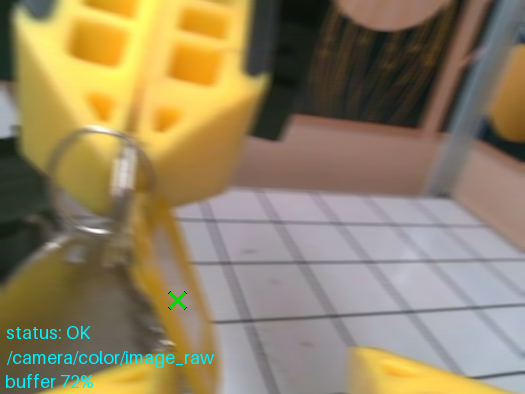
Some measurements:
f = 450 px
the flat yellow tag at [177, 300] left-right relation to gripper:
Left
